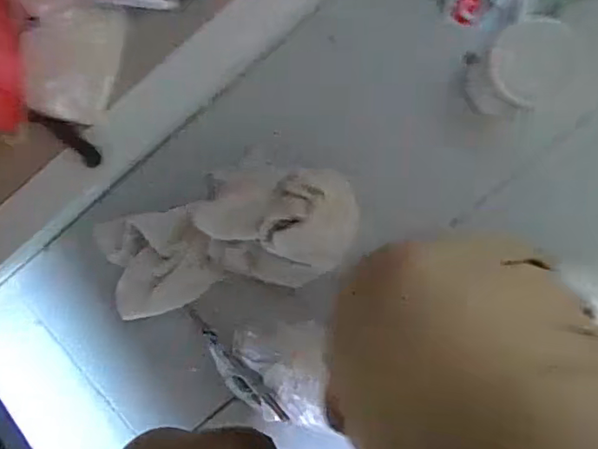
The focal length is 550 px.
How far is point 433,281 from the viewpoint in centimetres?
29.0

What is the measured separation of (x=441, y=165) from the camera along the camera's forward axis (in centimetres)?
65.3

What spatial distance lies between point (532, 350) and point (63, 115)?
48.4 centimetres

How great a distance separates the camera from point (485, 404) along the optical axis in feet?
0.919

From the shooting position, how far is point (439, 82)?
650 mm

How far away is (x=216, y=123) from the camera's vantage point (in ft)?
2.123

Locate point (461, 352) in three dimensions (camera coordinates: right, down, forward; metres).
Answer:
(0.079, 0.063, 0.285)

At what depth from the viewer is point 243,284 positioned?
2.114 ft

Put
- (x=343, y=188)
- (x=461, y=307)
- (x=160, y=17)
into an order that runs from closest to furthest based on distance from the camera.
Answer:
(x=461, y=307) → (x=160, y=17) → (x=343, y=188)

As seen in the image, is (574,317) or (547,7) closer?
(574,317)

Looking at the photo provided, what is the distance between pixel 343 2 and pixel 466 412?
19.07 inches

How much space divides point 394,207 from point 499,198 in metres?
0.111

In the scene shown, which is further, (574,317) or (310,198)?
(310,198)

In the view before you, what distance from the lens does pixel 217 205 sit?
2.066 ft

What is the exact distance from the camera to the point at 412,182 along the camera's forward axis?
65.2 centimetres

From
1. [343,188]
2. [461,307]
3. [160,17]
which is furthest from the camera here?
[343,188]

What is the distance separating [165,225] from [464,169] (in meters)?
0.348

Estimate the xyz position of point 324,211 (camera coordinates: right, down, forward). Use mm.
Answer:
(27, -14, 622)

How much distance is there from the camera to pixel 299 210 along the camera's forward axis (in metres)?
0.612

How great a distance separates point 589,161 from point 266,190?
0.353 m

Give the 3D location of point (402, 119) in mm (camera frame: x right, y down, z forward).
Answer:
(114, -118, 650)

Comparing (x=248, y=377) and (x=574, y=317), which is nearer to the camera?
(x=574, y=317)

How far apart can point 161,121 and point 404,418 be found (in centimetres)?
46.1
